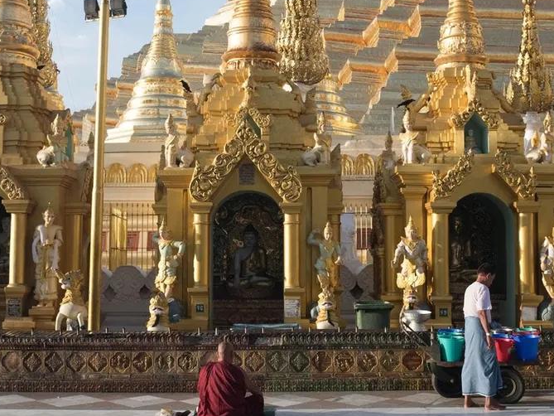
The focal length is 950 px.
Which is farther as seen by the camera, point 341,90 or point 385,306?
point 341,90

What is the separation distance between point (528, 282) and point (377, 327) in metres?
3.11

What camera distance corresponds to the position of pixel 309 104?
16150 mm

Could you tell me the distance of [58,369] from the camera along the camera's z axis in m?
10.9

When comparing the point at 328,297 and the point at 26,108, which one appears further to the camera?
the point at 26,108

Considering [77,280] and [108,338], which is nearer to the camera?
[108,338]

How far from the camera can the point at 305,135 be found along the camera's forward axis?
15617mm

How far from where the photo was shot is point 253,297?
604 inches

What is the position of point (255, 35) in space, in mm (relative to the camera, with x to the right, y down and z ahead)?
(-376, -3018, 16561)

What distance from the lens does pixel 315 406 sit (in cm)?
1000

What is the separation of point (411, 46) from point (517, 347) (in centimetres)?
2176

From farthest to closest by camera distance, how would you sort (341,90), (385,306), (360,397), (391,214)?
(341,90) > (391,214) > (385,306) > (360,397)

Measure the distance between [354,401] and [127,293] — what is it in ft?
24.2

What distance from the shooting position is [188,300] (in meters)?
14.1

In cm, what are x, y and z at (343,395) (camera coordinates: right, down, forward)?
(75, 211, 1070)

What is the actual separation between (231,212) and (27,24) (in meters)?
5.21

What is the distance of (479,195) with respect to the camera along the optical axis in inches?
612

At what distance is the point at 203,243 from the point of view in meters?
14.0

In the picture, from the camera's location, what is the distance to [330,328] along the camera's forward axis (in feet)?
42.8

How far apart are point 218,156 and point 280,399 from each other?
15.4 ft

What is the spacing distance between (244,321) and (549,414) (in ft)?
21.9

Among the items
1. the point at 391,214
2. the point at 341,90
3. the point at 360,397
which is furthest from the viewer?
the point at 341,90

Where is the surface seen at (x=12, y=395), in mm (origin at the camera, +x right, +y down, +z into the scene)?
(-2979, 2109, 10732)
